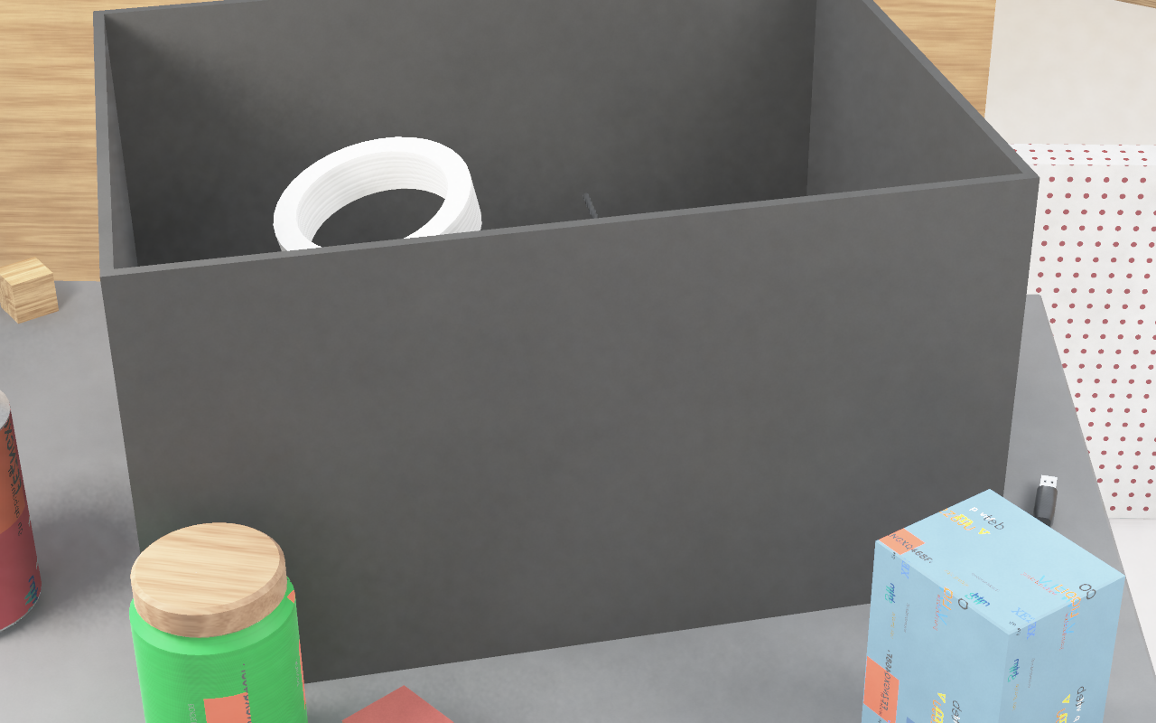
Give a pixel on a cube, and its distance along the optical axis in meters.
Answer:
(27, 290), 1.230 meters

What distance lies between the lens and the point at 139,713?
927 millimetres

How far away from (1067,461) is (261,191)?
18.23 inches

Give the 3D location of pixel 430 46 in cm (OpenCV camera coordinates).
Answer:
(-8.0, -17.1, 111.6)

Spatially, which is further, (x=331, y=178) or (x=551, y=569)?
(x=331, y=178)

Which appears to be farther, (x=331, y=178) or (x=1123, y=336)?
(x=1123, y=336)

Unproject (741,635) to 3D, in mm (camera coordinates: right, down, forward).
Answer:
(77, 130, 971)

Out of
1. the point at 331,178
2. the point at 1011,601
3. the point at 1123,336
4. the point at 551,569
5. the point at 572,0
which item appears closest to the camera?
the point at 1011,601

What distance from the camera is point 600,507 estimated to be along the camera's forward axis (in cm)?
92.9

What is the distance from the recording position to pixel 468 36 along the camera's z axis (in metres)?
1.118

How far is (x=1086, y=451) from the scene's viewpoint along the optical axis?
1105 millimetres

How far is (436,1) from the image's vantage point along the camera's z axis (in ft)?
3.622

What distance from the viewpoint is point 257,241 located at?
1.153m

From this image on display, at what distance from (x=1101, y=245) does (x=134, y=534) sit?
1668mm

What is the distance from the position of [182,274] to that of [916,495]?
1.180ft

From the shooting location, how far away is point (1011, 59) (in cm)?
399.7

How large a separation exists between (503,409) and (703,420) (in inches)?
3.62

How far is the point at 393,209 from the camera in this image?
1.160 meters
